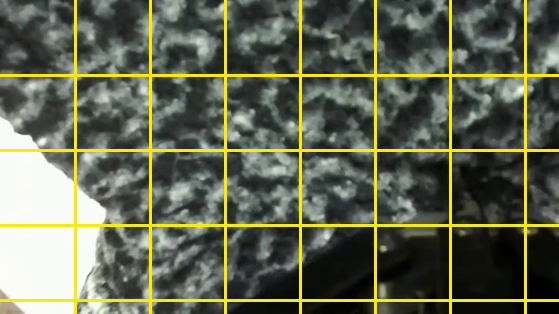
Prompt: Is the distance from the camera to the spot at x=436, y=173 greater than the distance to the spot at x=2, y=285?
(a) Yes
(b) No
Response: (b)

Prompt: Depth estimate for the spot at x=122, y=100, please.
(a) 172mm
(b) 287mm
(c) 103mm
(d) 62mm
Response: (a)

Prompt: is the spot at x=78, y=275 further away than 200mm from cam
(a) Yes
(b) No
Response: (a)

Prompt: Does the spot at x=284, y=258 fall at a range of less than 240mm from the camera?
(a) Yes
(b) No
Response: (a)

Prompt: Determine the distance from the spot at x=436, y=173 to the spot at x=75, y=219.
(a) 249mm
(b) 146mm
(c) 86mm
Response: (a)

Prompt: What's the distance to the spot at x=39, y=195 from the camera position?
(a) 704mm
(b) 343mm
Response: (b)

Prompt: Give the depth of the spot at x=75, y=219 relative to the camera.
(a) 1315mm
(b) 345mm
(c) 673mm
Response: (b)

